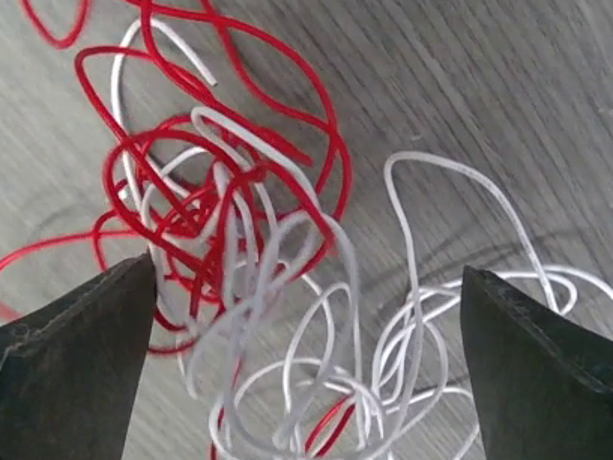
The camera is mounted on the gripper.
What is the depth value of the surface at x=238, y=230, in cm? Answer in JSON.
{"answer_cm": 18.4}
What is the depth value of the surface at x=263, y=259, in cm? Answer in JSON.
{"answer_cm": 18.3}
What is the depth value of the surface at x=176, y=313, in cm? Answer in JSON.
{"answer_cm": 20.1}
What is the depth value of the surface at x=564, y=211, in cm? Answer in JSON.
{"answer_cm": 17.4}
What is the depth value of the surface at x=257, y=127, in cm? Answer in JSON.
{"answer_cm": 16.9}
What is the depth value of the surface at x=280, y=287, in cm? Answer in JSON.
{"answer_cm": 18.9}
